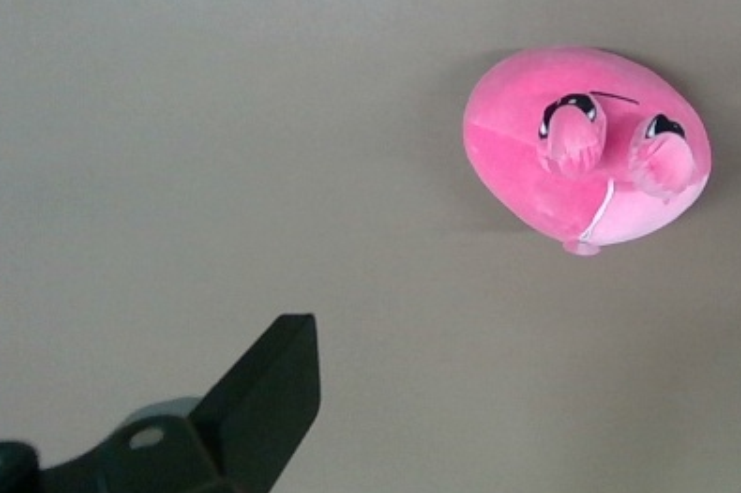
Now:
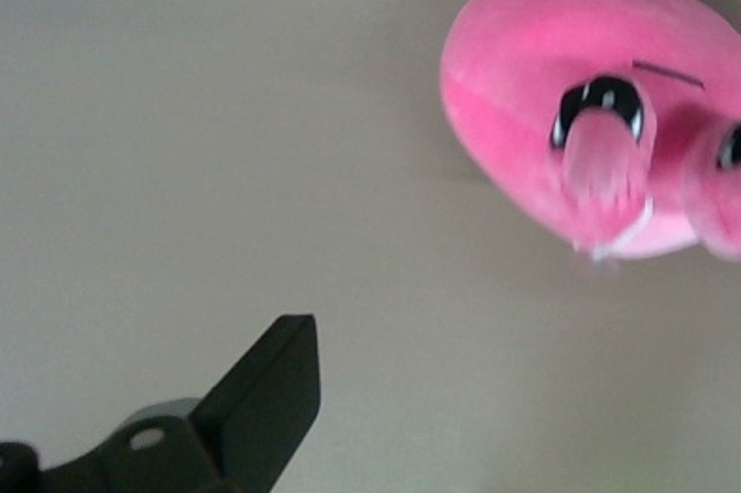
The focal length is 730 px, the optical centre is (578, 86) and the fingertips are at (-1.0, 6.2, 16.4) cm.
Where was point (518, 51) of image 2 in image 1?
[515, 95]
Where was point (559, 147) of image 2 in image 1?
[544, 136]
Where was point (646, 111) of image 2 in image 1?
[598, 112]
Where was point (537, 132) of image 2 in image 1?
[531, 145]
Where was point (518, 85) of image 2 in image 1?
[516, 115]
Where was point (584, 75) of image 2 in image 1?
[558, 97]
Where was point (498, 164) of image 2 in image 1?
[508, 180]
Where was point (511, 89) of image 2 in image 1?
[512, 119]
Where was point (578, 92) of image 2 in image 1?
[554, 104]
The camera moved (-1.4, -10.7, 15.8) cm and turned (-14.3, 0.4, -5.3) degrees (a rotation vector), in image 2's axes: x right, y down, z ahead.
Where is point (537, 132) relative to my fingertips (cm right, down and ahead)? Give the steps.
Match in image 1: (531, 145)
Lens distortion: small
Corrected for the turn = (531, 145) rotated by (14.3, -0.4, 5.3) degrees = (528, -43)
Parallax in y = -43 − 132 = -175 px
Pixels from centre = -43 − 86 = -129 px
Depth = (focal length × move down − pixels from centre × move ahead) / parallax = (730 × (-10.7) − (-129) × 15.8) / (-175) = (-7811 − (-2038.2)) / (-175) = -5772.8 / (-175) = 33.0 cm
Right of the camera = (x − centre x) × depth / focal length = (537 − 578) × 33.0 / 730 = -1.9 cm
Down from the camera = (y − centre y) × depth / focal length = (132 − 86) × 33.0 / 730 = 2.1 cm
Offset = (right, down, depth) − fingertips = (-1.9, 2.1, 33.0) − (-1.0, 6.2, 16.4) = (-0.9, -4.1, 16.6) cm
Between the fingers? no
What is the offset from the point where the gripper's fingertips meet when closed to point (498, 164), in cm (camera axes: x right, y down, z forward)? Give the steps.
Match in image 1: (508, 180)
Lens distortion: small
Corrected for the turn = (508, 180) rotated by (14.3, -0.4, 5.3) degrees = (503, -10)
Parallax in y = -10 − 164 = -174 px
Pixels from centre = -10 − 86 = -96 px
Depth = (focal length × move down − pixels from centre × move ahead) / parallax = (730 × (-10.7) − (-96) × 15.8) / (-174) = (-7811 − (-1516.8)) / (-174) = -6294.2 / (-174) = 36.2 cm
Right of the camera = (x − centre x) × depth / focal length = (498 − 578) × 36.2 / 730 = -4.0 cm
Down from the camera = (y − centre y) × depth / focal length = (164 − 86) × 36.2 / 730 = 3.9 cm
Offset = (right, down, depth) − fingertips = (-4.0, 3.9, 36.2) − (-1.0, 6.2, 16.4) = (-3.0, -2.3, 19.8) cm
Between the fingers? no
